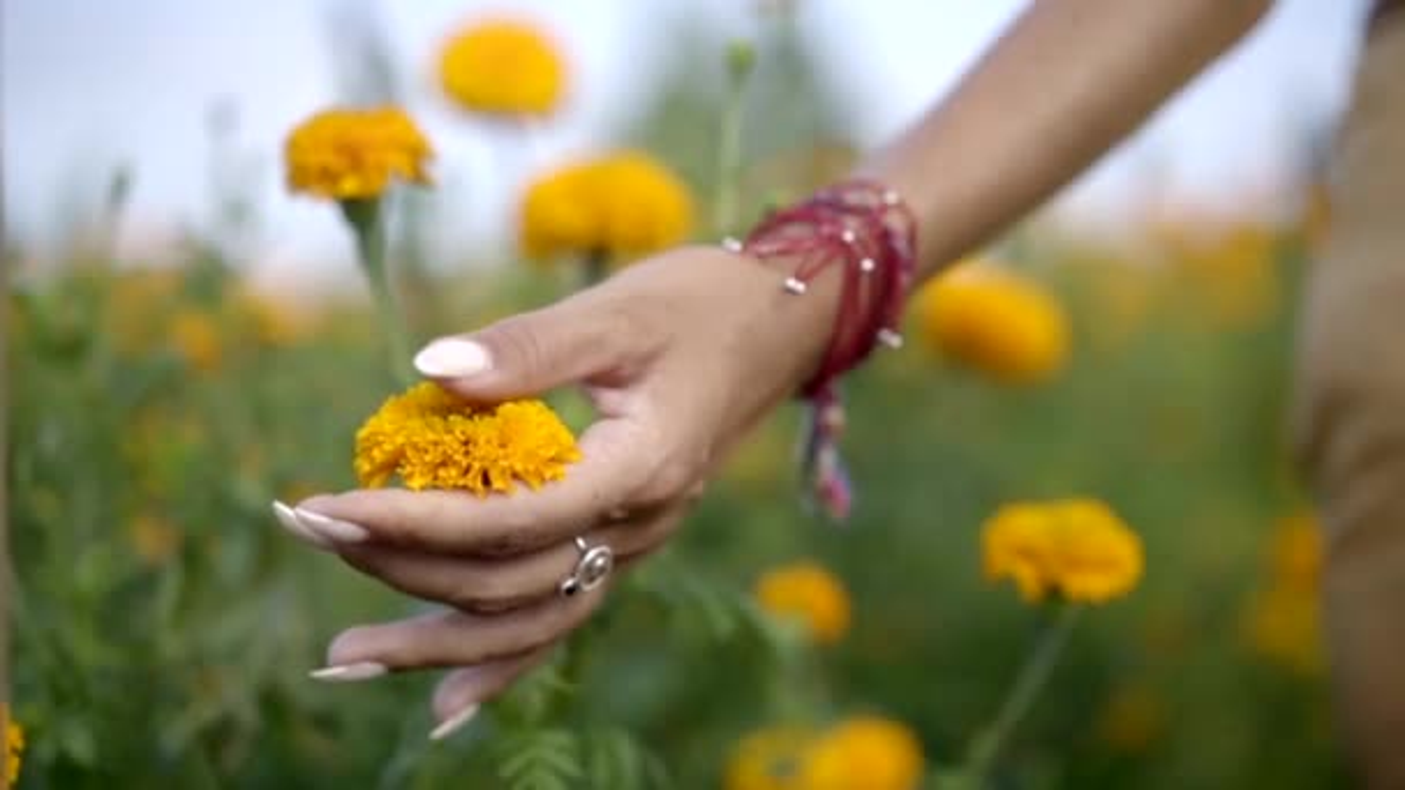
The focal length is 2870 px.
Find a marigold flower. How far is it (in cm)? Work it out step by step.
Location: (463, 444)
Opposite edges: (357, 440), (578, 451)
Size in the image = sqrt((578 - 357)^2 + (451 - 440)^2) = 221 px
Actual size: about 6.3 cm
Depth = focal length * actual size / size in the image = 2870 * 6.3 / 221 = 81.8 cm
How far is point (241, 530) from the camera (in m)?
1.148
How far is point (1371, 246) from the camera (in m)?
1.252
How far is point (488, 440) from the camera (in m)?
0.808
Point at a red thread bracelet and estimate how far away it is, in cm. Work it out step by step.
Location: (863, 301)
Opposite edges: (828, 513), (849, 181)
Size in the image = sqrt((849 - 828)^2 + (513 - 181)^2) = 333 px
Actual size: about 11.3 cm
Depth = focal length * actual size / size in the image = 2870 * 11.3 / 333 = 97.4 cm
